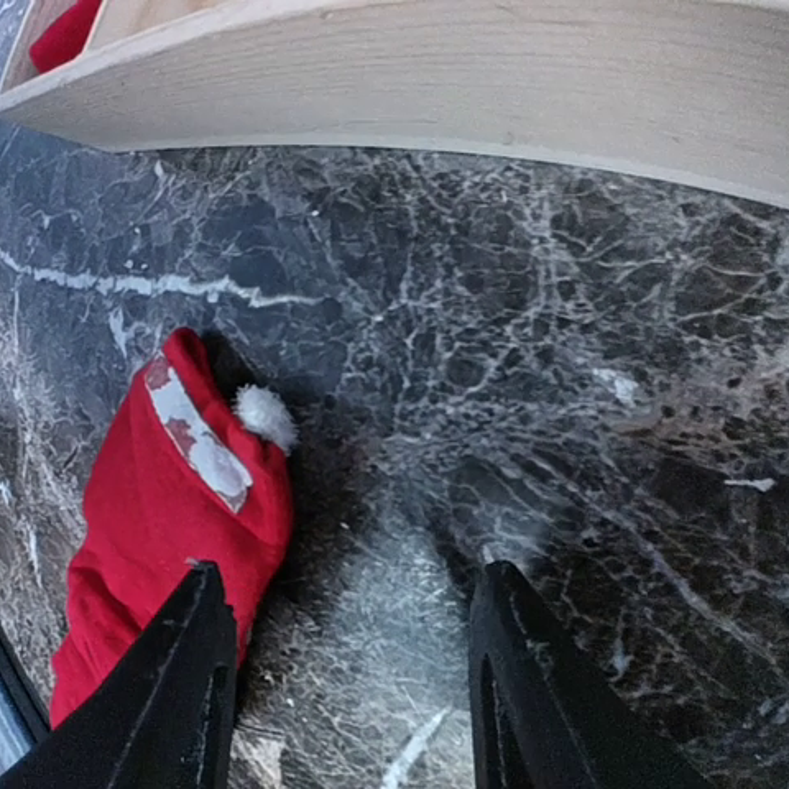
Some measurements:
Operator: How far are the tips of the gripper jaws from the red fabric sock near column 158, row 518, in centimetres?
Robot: 6.4
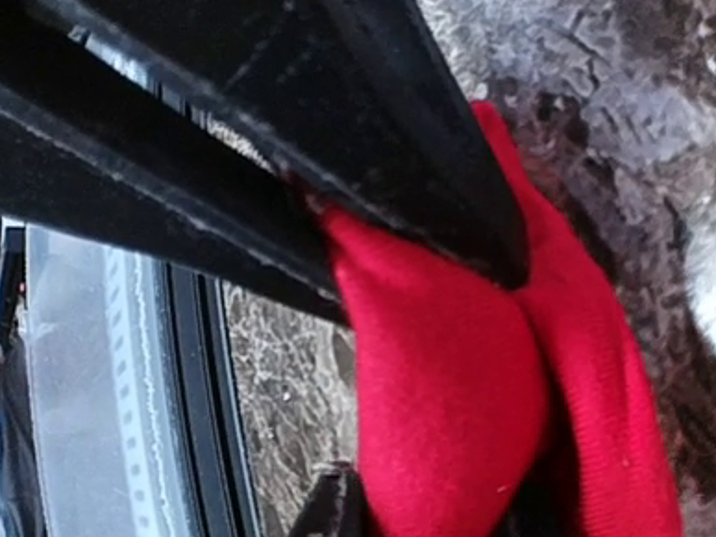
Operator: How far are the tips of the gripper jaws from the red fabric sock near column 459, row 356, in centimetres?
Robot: 2.4
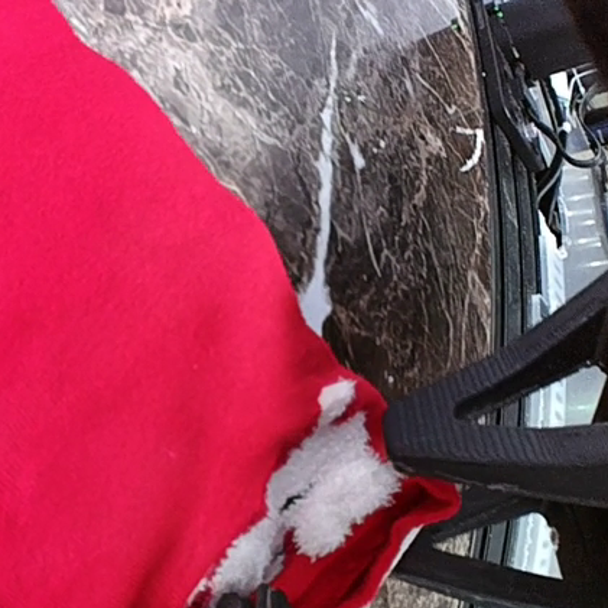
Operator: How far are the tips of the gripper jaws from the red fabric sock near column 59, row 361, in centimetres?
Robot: 6.1
